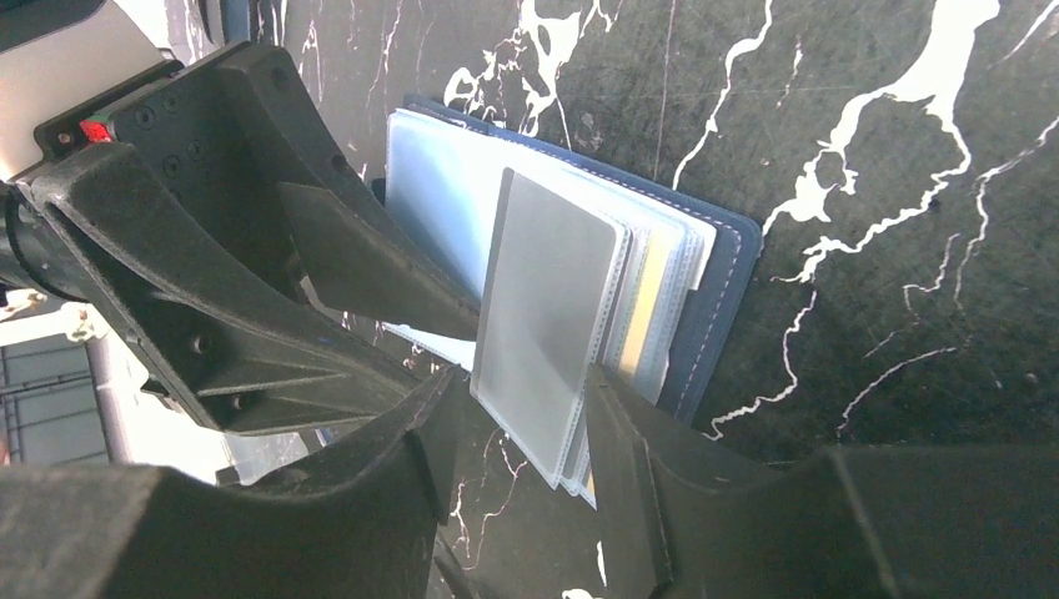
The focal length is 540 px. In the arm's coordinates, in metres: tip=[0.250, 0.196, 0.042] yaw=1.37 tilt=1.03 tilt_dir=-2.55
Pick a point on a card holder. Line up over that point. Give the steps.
Card holder: at (724, 256)
Going straight down, the gripper lands at: (564, 362)
Error right in the image ≈ 0.043 m
Error up in the image ≈ 0.034 m
Image right, in the arm's axes = (cos(yaw), sin(yaw)) = (cos(1.37), sin(1.37)) = (0.199, 0.980)
Image up, in the arm's axes = (-sin(yaw), cos(yaw)) = (-0.980, 0.199)
Move = error right × image right + error up × image up = 0.043 × (0.199, 0.980) + 0.034 × (-0.980, 0.199) = (-0.025, 0.049) m
Target = tip + move = (0.250, 0.196) + (-0.025, 0.049) = (0.225, 0.245) m
Distance to move = √((-0.025)² + 0.049²) = 0.055 m
Already lined up (within 0.02 m)? 0.055 ≥ 0.02, so no
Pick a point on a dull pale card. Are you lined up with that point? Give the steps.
Dull pale card: at (543, 306)
Going straight down, the gripper lands at: (564, 362)
Error right in the image ≈ -0.009 m
Error up in the image ≈ 0.015 m
Image right, in the arm's axes = (cos(yaw), sin(yaw)) = (cos(1.37), sin(1.37)) = (0.199, 0.980)
Image up, in the arm's axes = (-sin(yaw), cos(yaw)) = (-0.980, 0.199)
Move = error right × image right + error up × image up = -0.009 × (0.199, 0.980) + 0.015 × (-0.980, 0.199) = (-0.016, -0.006) m
Target = tip + move = (0.250, 0.196) + (-0.016, -0.006) = (0.234, 0.190) m
Distance to move = √((-0.016)² + (-0.006)²) = 0.017 m
Lined up (within 0.02 m)? 0.017 < 0.02, so yes
